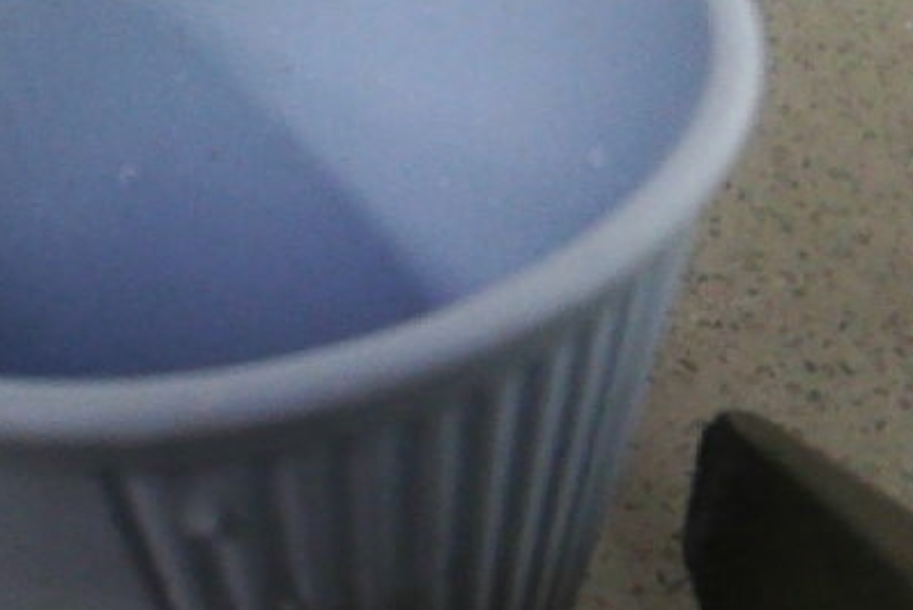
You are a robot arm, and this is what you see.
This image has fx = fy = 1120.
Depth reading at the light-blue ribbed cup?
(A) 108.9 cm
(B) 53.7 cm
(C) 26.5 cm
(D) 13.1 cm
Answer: D
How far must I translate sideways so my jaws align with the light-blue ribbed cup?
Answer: 1.2 cm left
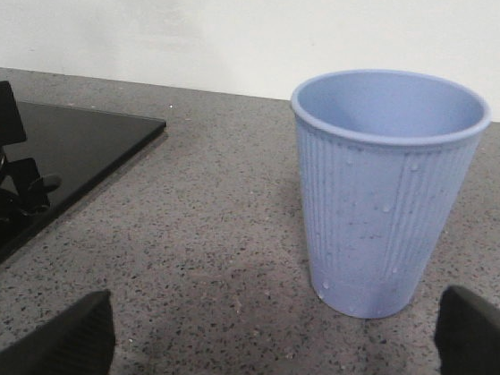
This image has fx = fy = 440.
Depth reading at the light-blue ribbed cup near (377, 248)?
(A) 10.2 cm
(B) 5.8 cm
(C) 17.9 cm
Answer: C
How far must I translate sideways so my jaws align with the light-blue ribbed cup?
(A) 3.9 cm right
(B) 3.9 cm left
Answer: A
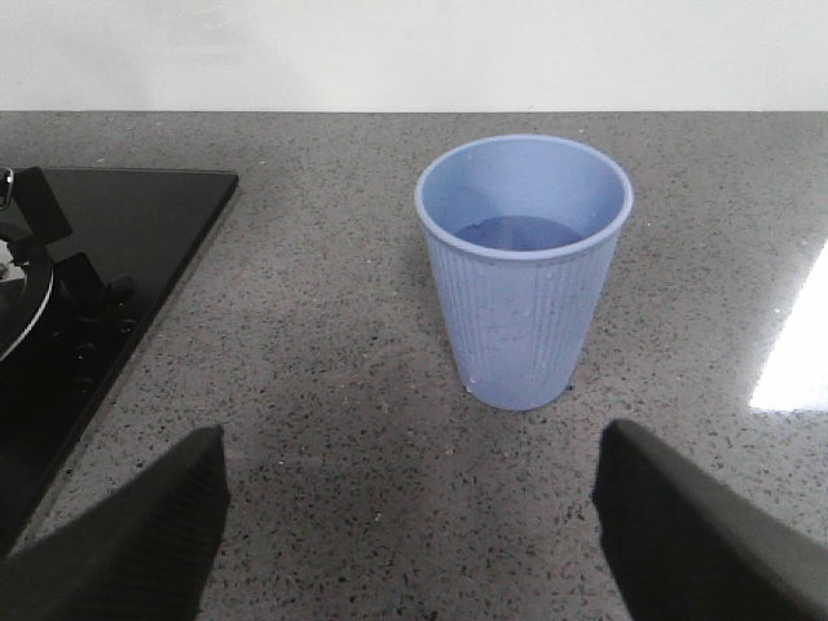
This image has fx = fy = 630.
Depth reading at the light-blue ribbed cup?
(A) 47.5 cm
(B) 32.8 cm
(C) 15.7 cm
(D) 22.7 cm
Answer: D
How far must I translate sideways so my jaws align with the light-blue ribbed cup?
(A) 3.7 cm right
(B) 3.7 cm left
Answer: A
